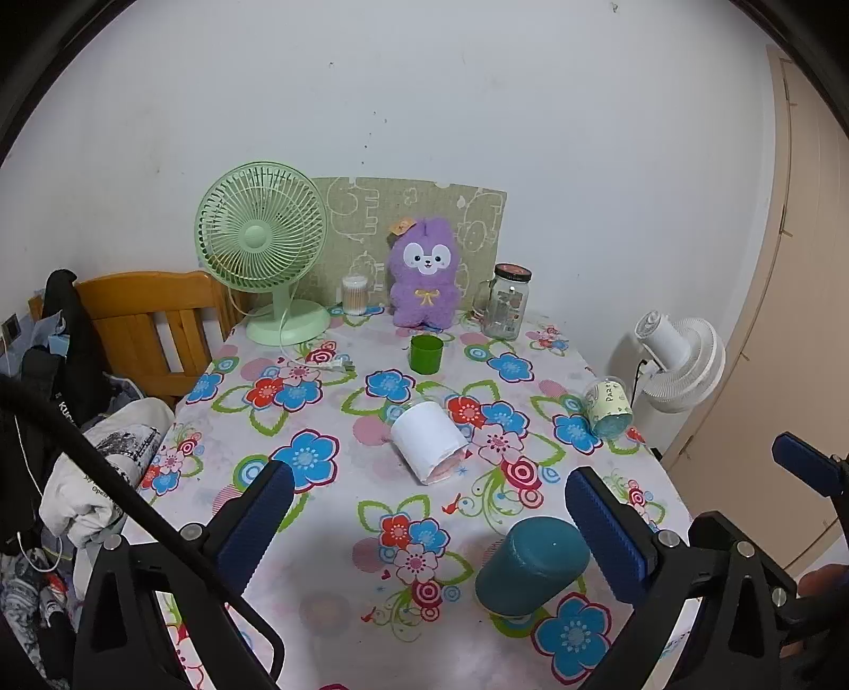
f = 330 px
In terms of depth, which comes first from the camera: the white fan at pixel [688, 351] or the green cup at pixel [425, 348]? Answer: The green cup is closest.
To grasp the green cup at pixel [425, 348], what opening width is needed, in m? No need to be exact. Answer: Something like 0.05 m.
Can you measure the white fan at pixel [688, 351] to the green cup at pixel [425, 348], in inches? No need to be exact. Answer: The distance is about 27 in.
